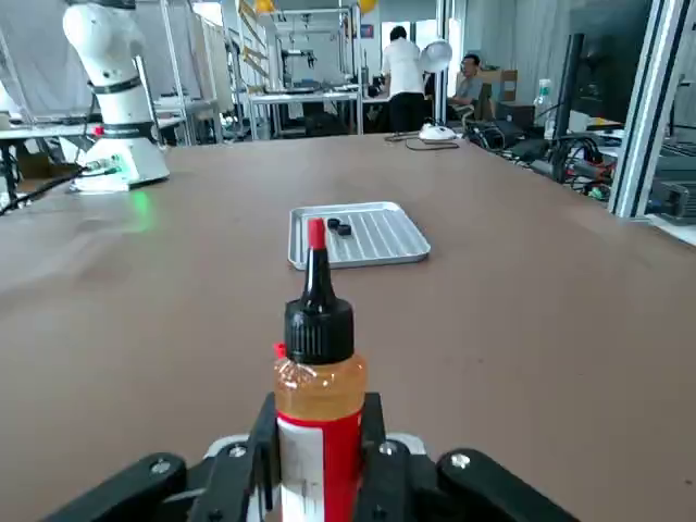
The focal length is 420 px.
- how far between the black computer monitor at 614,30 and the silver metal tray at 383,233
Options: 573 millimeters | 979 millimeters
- 979 millimeters
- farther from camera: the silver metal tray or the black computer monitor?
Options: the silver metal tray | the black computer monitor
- the black computer monitor
